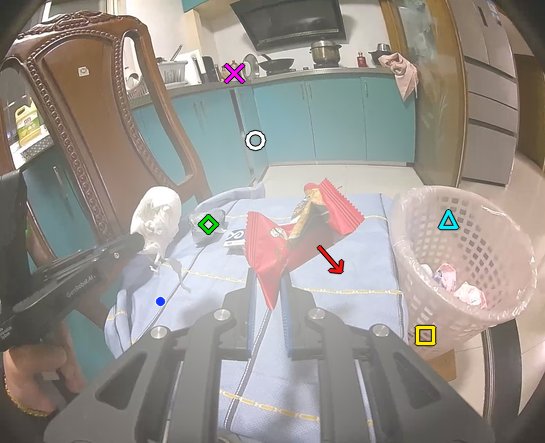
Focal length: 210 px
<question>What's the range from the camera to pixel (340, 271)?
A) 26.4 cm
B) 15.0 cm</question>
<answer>A) 26.4 cm</answer>
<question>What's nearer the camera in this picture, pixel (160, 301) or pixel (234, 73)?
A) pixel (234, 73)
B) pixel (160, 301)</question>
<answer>B) pixel (160, 301)</answer>
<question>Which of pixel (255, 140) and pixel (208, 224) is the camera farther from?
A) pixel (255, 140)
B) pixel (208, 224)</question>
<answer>A) pixel (255, 140)</answer>
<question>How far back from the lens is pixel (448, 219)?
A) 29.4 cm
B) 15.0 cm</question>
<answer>A) 29.4 cm</answer>
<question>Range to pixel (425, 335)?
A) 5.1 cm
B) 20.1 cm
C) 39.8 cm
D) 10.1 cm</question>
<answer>B) 20.1 cm</answer>
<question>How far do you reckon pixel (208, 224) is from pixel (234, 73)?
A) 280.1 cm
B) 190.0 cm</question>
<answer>B) 190.0 cm</answer>
